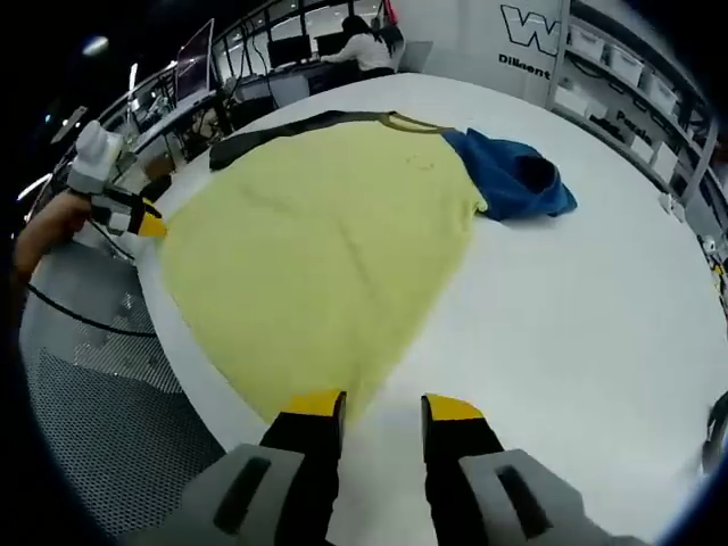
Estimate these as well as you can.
Could you check which is nearer to the camera, the point at <555, 316> or the point at <279, 248>? Answer in a sentence.

Checking the point at <555, 316> against the point at <279, 248>, the one with less depth is the point at <555, 316>.

Could you check which is nearer to the camera, the point at <396, 377> or the point at <215, 191>? Answer in a sentence.

Checking the point at <396, 377> against the point at <215, 191>, the one with less depth is the point at <396, 377>.

Could you check which is nearer to the camera, the point at <379, 429> or the point at <341, 163>? Answer in a sentence.

Checking the point at <379, 429> against the point at <341, 163>, the one with less depth is the point at <379, 429>.

